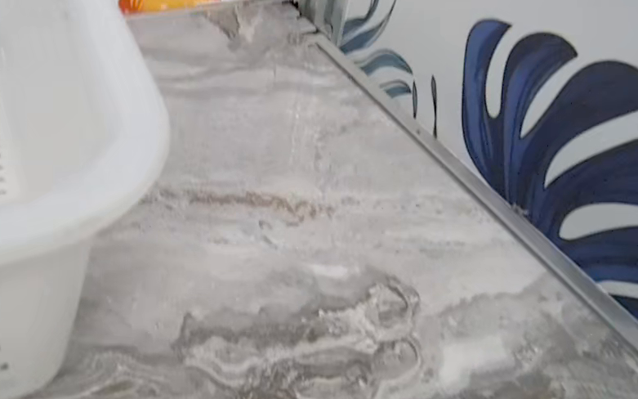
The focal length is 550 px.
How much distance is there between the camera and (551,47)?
316 mm

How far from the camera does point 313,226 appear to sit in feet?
0.916

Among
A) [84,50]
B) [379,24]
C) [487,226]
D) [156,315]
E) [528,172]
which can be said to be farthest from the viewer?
[379,24]

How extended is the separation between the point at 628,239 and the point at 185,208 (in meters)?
0.216

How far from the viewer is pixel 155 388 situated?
0.628ft

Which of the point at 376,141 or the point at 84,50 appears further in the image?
the point at 376,141

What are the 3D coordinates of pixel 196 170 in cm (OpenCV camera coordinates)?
(-6.8, -1.4, 29.1)

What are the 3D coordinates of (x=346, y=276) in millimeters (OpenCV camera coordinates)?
(10, 34, 257)

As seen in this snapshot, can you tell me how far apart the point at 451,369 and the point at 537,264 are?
0.301 feet

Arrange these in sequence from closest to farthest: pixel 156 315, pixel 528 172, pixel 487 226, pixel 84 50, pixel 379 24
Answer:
1. pixel 84 50
2. pixel 156 315
3. pixel 487 226
4. pixel 528 172
5. pixel 379 24

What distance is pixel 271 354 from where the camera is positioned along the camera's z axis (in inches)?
8.42

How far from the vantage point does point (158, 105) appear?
13.5 centimetres

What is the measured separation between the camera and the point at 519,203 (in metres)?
0.348

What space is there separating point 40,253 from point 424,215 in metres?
0.235

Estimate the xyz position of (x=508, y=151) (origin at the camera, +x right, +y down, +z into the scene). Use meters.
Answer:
(0.104, -0.024, 0.347)

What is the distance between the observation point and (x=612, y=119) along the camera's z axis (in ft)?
0.975

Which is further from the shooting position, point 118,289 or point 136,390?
point 118,289

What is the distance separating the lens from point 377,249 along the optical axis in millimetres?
277

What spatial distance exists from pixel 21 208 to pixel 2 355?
0.225 feet

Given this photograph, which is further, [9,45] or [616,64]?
[9,45]

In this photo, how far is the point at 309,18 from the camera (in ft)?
1.553

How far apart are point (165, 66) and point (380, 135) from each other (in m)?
0.151

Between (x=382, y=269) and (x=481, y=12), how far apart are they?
0.532 ft
